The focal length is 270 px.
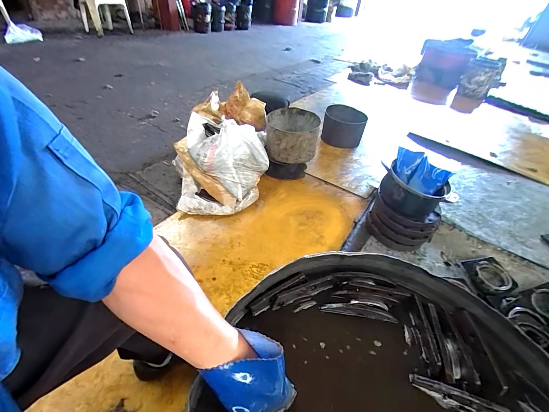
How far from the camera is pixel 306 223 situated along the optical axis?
124.9 centimetres

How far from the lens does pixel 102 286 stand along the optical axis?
294 millimetres

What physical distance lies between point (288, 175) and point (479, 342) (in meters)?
1.195

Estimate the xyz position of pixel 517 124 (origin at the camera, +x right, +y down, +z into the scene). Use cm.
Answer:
(194.0, -64.7, 214.3)

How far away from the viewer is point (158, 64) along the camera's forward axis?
2.464 metres

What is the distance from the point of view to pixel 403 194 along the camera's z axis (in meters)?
0.984

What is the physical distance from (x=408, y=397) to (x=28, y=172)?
57.9 cm

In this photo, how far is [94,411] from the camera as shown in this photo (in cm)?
67.5

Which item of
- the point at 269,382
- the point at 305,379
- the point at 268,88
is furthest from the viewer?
the point at 268,88

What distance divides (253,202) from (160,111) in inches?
45.99

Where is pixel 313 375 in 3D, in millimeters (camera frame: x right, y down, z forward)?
(66, 284, 451)

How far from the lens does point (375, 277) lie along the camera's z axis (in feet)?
1.901

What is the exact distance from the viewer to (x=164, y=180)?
1.392 m

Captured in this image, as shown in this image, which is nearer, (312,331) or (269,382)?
(269,382)

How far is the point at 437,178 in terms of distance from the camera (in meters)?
1.032

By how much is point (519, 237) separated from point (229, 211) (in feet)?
4.382

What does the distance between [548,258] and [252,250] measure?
1.239 meters

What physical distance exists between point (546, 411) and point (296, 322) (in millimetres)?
412

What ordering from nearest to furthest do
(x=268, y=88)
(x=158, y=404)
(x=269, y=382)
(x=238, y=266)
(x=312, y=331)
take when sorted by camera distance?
(x=269, y=382)
(x=312, y=331)
(x=158, y=404)
(x=238, y=266)
(x=268, y=88)

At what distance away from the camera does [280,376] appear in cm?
37.4

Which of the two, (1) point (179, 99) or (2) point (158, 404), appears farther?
(1) point (179, 99)

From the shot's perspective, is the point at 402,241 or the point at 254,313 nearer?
the point at 254,313

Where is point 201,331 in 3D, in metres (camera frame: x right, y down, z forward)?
(-0.095, 0.162, 0.347)
